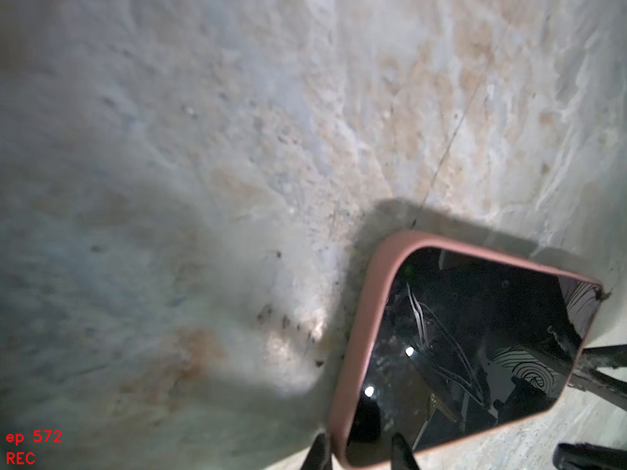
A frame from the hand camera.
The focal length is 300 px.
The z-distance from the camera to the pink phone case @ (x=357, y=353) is 87 millimeters.
